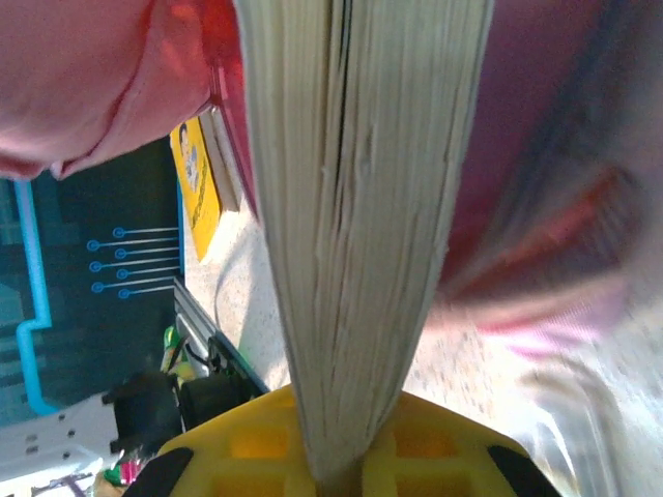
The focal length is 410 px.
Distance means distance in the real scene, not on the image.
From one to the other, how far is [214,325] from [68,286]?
0.894 ft

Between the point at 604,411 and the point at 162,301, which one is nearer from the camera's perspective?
the point at 604,411

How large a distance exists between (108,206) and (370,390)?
2.311 ft

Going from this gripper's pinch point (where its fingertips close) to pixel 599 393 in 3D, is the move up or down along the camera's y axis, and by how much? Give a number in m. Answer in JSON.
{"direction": "down", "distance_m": 0.023}

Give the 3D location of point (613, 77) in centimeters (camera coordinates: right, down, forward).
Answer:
(10.2, -6.4, 14.6)

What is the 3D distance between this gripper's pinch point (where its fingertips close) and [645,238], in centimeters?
12.8

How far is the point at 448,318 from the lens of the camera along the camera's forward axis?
0.22 meters

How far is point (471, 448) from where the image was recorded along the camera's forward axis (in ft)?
0.20

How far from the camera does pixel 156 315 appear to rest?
2.459 ft

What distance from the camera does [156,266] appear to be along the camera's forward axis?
2.378 feet

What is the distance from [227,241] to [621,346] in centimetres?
41.9

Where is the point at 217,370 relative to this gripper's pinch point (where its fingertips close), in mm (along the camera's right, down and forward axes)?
(-157, 124, 451)

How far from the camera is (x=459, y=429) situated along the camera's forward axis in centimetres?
6.7

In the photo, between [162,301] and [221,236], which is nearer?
[221,236]

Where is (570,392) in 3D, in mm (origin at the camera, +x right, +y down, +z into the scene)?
(101, 60, 172)

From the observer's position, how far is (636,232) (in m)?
0.15

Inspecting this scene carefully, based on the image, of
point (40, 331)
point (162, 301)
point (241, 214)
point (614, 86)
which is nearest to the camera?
point (614, 86)

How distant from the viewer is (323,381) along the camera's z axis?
60mm

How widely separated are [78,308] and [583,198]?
2.414 ft

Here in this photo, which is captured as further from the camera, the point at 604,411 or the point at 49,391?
the point at 49,391

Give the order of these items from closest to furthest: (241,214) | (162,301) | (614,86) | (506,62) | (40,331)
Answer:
(614,86) → (506,62) → (241,214) → (40,331) → (162,301)

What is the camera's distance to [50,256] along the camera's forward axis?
0.62 m

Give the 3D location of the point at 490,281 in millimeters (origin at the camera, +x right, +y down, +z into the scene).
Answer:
(77, 14, 198)

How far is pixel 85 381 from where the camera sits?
0.70 metres

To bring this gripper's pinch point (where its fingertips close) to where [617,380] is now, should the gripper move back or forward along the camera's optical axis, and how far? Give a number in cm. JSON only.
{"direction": "forward", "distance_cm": 6.3}

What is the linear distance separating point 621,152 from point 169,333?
2.389 feet
